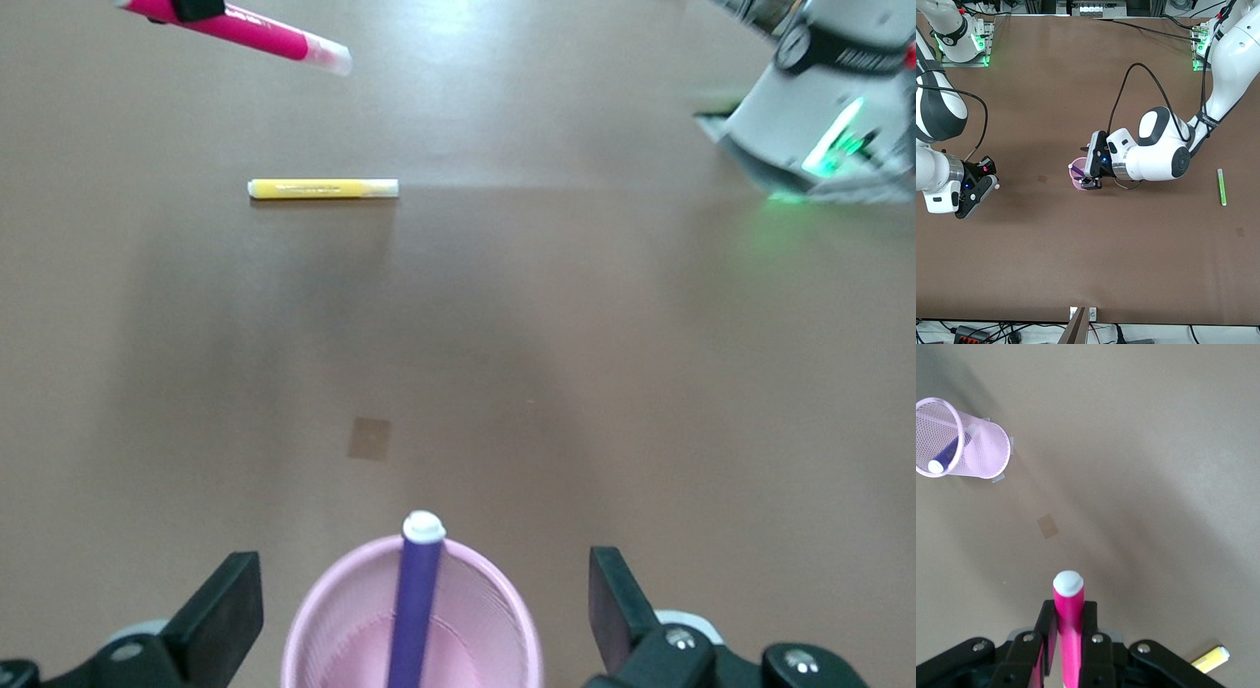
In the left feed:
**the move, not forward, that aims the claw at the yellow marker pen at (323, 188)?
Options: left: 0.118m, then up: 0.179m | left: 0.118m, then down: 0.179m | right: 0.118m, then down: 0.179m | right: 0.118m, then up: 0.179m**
left: 0.118m, then up: 0.179m

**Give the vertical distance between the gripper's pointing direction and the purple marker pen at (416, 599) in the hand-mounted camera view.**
Down: 0.020m

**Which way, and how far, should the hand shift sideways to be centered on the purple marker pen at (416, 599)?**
Left: 0.004m

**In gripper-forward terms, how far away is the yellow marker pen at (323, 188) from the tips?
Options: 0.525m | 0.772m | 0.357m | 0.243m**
0.357m

